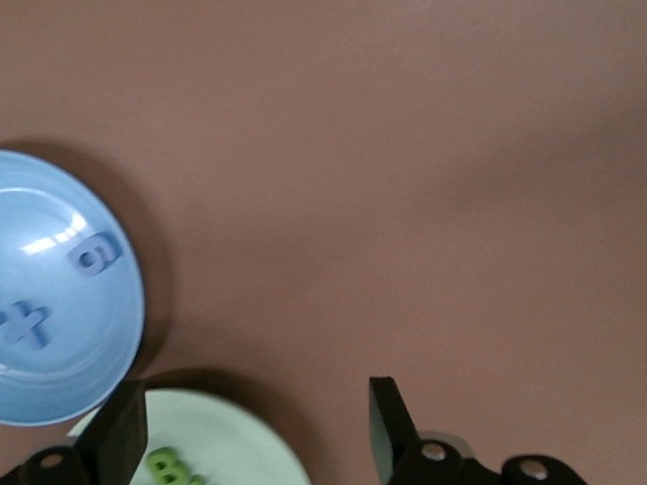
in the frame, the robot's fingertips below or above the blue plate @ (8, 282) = below
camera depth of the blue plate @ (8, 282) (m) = 0.362
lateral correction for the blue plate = left
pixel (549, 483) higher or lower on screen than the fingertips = lower
